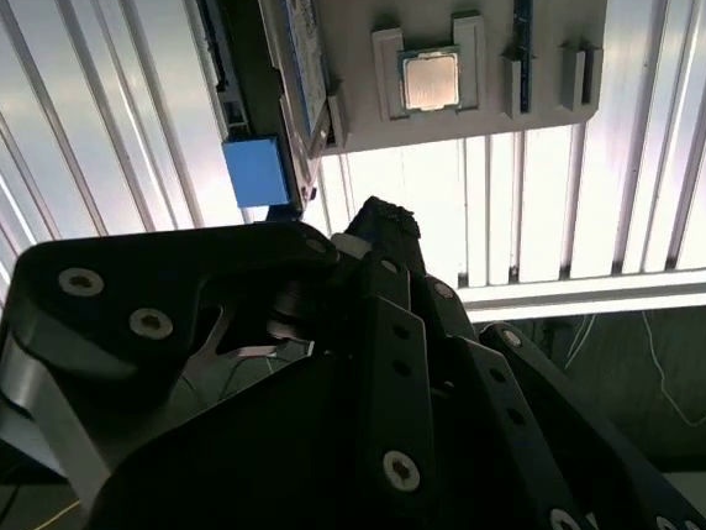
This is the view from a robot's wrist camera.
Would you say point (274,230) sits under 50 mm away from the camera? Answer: no
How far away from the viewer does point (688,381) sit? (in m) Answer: 1.518 m
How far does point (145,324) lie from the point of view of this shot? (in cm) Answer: 7.2 cm
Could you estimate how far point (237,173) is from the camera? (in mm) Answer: 184 mm
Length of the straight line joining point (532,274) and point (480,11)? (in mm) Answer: 201 mm
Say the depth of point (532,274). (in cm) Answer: 39.0 cm
